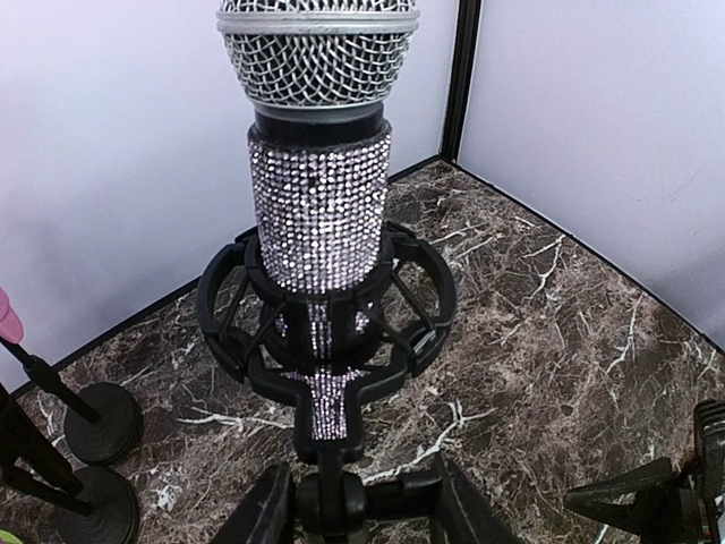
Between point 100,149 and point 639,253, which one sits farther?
point 639,253

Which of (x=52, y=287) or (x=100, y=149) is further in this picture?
(x=52, y=287)

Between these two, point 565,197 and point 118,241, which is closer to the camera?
point 118,241

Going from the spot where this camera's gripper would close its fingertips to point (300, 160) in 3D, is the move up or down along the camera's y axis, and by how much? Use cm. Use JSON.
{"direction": "up", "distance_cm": 8.2}

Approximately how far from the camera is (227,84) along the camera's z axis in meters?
0.418

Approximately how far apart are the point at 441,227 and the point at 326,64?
0.566 m

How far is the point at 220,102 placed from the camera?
16.84 inches

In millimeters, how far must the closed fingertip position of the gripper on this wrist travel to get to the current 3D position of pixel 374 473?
309

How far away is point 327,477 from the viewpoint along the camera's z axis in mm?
89

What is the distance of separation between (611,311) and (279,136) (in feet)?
1.908

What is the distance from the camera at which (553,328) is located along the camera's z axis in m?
0.480

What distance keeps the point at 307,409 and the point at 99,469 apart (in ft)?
1.257

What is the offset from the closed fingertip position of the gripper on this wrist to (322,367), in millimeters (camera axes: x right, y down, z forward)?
(-13, -21, 41)

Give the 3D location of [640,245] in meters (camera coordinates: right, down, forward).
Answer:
(0.512, -0.050, 0.560)

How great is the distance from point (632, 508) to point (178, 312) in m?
0.550

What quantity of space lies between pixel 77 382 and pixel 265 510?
0.500m

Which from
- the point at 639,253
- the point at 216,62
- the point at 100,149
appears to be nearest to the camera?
the point at 100,149

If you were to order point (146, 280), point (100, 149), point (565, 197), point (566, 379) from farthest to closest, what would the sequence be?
point (565, 197) → point (146, 280) → point (566, 379) → point (100, 149)

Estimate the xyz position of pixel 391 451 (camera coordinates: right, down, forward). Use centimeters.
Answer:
(4.0, 18.7, 37.8)

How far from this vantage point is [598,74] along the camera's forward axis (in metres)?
0.481

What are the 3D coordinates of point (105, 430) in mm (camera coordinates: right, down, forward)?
(-284, 180, 359)

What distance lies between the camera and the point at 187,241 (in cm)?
51.4

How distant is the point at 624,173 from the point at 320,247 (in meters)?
0.649

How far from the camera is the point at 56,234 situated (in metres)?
0.366

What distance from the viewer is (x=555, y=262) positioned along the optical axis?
1.853ft

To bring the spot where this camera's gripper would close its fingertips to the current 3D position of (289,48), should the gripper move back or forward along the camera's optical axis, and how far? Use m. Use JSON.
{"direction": "back", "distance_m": 0.022}

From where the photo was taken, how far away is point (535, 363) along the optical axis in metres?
0.445
